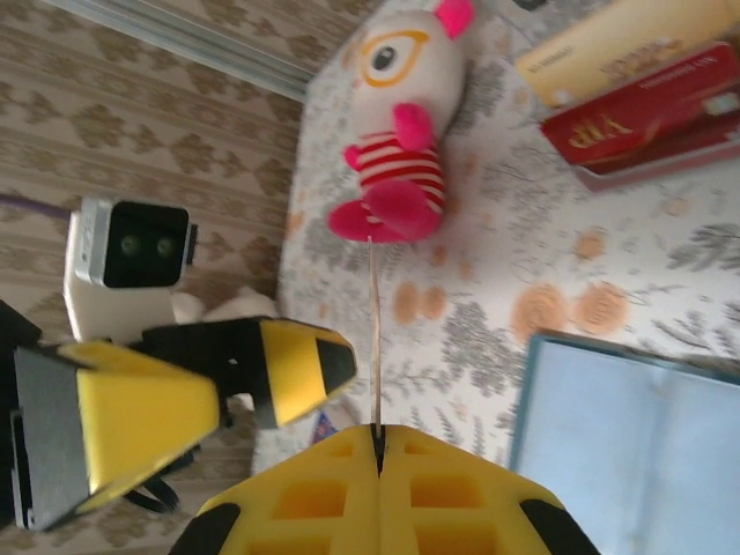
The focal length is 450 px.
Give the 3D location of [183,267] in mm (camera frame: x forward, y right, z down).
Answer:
(228, -96, -5)

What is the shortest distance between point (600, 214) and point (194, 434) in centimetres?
23.7

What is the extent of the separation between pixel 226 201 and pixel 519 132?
55.5 cm

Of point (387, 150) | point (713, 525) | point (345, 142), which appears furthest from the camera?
point (345, 142)

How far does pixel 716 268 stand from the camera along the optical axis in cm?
20.4

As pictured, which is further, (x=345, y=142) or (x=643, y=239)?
(x=345, y=142)

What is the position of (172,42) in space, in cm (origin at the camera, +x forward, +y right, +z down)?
(71.1, -31.9, -37.4)

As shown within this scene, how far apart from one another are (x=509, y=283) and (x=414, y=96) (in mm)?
160

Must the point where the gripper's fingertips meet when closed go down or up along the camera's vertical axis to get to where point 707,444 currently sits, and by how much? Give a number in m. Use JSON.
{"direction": "down", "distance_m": 0.033}

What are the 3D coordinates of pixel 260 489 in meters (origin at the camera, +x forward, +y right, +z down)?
(0.066, -0.017, 0.031)

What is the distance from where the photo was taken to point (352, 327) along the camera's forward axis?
48.9cm

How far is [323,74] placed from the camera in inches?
28.20

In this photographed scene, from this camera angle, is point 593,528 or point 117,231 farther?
point 593,528

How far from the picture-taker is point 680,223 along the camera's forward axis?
0.722ft

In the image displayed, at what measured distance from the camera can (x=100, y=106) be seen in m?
0.67

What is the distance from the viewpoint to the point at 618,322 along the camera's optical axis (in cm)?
23.9

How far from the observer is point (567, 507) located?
0.23 meters

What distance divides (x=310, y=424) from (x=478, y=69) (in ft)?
1.37

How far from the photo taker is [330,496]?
7.1 cm

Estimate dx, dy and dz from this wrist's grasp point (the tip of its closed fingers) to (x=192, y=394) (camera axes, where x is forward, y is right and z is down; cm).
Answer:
(4.5, -5.7, 0.1)

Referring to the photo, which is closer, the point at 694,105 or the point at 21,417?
the point at 21,417

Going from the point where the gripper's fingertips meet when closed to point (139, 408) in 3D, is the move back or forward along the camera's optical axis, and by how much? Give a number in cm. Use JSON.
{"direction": "forward", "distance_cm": 4.0}

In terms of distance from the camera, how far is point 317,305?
1.900 feet

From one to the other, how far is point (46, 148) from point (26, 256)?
0.15 metres

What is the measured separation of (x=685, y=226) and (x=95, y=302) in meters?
0.28

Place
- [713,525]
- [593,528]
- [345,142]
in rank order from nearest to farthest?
1. [713,525]
2. [593,528]
3. [345,142]

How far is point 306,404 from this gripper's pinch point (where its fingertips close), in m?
0.14
